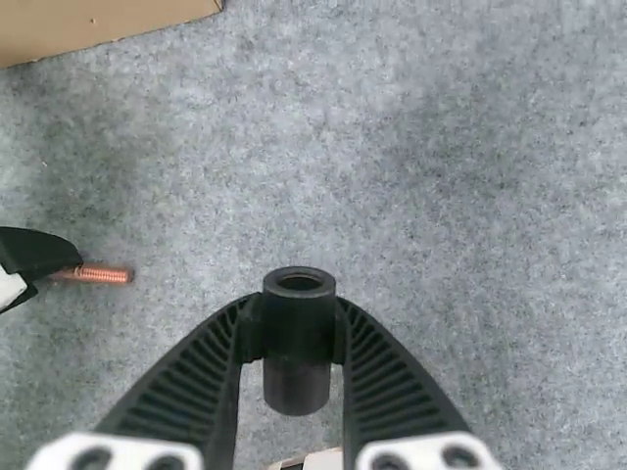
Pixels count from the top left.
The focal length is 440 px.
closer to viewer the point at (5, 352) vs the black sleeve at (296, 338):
the black sleeve at (296, 338)
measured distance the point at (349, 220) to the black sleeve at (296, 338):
14.5cm
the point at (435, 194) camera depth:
25.1cm
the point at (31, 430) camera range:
26.1cm
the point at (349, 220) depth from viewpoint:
25.4cm
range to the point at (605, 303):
24.4cm
